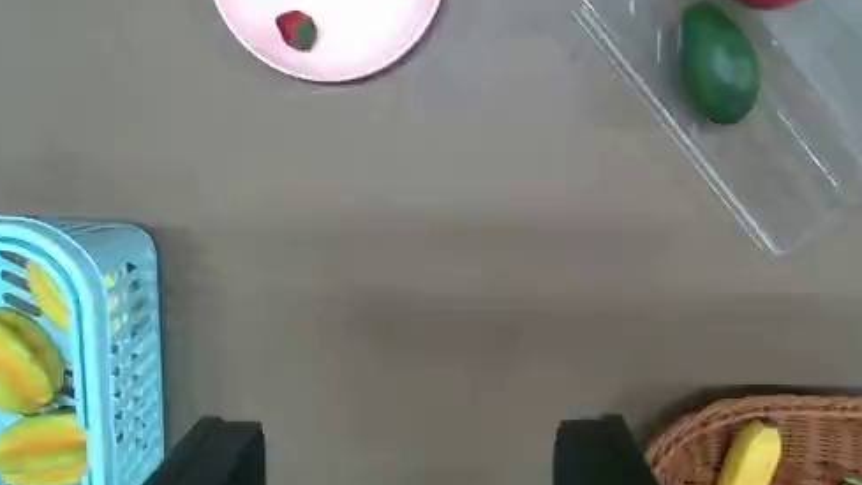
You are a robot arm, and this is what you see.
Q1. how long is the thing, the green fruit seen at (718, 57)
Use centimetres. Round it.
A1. 10 centimetres

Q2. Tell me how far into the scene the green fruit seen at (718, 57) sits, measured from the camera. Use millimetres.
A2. 516 millimetres

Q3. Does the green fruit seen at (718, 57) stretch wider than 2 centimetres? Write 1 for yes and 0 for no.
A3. 1

